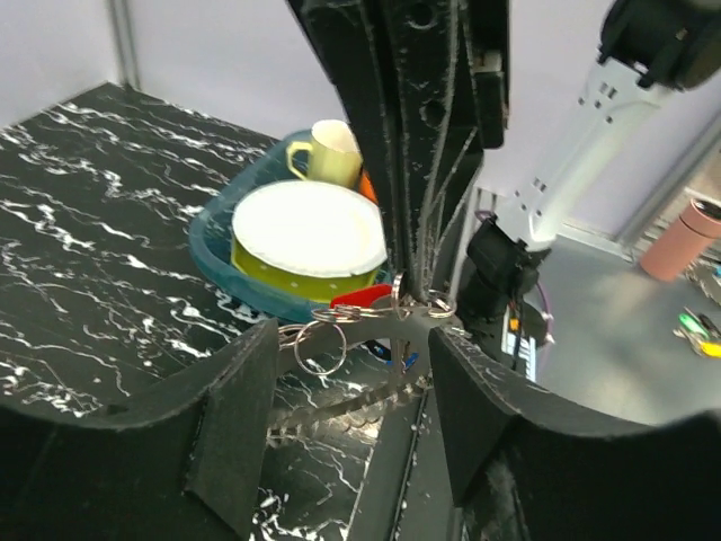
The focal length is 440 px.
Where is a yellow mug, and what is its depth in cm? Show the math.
Position in the image: (334, 154)
Endpoints: (319, 181), (331, 120)
Apparent span = √((331 − 319)² + (181 − 120)²) = 62 px
Actual span ≈ 9.4 cm
Distance from the camera = focal length × actual span / apparent span = 440 × 9.4 / 62 = 66.7 cm
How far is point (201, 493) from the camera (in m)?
0.07
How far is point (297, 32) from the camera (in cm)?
74.3
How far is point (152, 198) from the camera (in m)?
0.65
